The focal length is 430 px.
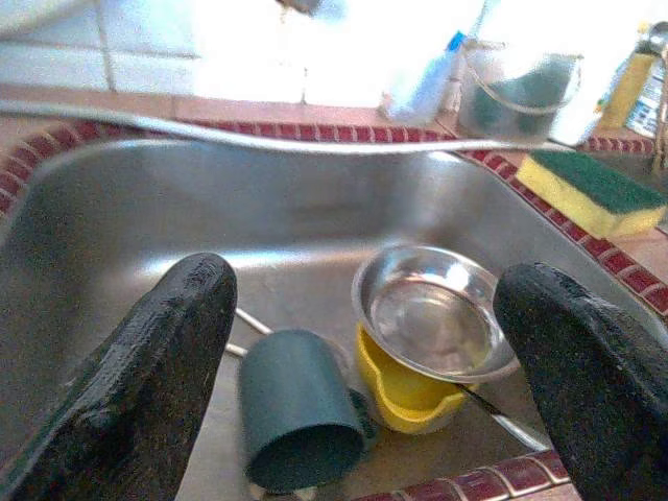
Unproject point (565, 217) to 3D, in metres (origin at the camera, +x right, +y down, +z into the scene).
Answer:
(0.182, -0.023, 0.339)

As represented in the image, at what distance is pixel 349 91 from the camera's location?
1.507 ft

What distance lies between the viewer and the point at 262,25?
0.399m

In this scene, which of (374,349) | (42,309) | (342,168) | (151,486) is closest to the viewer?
(151,486)

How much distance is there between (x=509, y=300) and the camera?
0.098 m

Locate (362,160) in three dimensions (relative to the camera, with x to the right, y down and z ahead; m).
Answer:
(0.023, -0.085, 0.414)

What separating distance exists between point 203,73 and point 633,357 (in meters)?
0.428

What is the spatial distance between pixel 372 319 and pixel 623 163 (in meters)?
0.425

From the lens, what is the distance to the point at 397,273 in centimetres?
36.8

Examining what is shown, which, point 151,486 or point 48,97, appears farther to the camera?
point 48,97

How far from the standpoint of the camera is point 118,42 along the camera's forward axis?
0.371 m

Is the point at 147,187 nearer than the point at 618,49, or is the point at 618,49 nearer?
the point at 147,187

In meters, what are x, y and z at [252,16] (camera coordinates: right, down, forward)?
(-0.081, -0.215, 0.391)

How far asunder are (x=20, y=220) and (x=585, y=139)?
0.538 metres

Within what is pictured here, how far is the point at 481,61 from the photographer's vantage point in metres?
0.399

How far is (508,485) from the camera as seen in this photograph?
156 mm

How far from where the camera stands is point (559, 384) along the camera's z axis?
7.9 centimetres

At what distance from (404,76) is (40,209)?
1.083ft

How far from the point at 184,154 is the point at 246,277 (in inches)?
5.34

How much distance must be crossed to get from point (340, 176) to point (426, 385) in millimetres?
213

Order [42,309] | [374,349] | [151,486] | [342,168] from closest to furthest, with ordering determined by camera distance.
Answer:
[151,486] → [42,309] → [374,349] → [342,168]

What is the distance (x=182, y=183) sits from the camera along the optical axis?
37.5 centimetres

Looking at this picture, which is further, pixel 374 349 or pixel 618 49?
pixel 618 49
